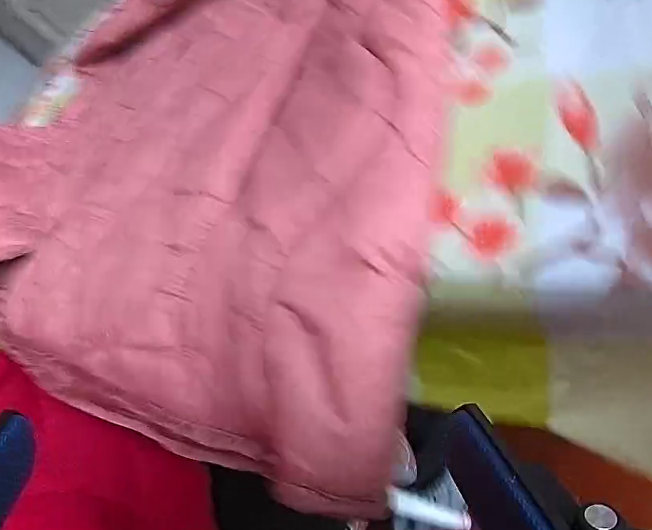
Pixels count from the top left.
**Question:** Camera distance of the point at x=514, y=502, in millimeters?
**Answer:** approx. 80 mm

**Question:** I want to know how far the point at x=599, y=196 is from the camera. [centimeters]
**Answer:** approx. 11.7 cm

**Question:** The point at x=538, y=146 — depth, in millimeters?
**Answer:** approx. 136 mm

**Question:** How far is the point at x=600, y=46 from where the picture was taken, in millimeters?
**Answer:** approx. 141 mm

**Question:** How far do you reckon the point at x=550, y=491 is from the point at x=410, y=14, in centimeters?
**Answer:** approx. 17.0 cm

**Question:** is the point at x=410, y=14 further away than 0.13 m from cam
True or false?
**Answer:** true

